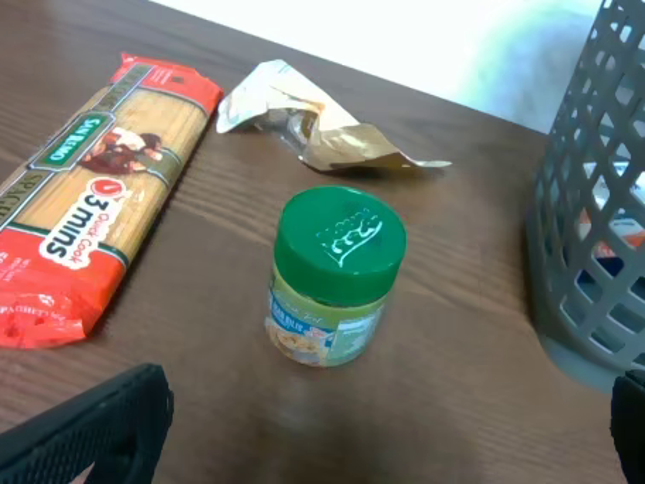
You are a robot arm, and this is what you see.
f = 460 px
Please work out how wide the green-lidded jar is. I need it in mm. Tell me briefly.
The green-lidded jar: about 58 millimeters.

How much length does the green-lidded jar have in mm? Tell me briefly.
Approximately 101 millimeters.

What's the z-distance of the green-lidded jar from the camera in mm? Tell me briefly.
Depth: 228 millimeters.

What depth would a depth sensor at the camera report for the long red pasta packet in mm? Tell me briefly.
Close to 233 millimeters.

